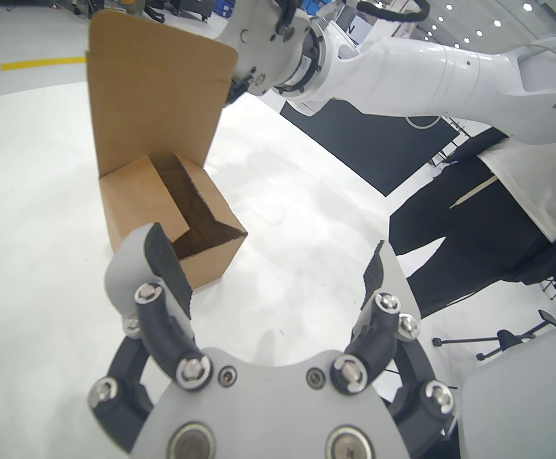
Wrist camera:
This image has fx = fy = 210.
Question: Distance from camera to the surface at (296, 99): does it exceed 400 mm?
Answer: Nope

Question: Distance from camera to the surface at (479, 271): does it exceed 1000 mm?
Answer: Nope

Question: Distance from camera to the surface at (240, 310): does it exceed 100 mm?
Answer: Yep

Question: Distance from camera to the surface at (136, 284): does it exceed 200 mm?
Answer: Nope

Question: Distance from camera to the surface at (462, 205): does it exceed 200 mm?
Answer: Yep

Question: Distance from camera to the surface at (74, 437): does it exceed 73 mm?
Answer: Yep

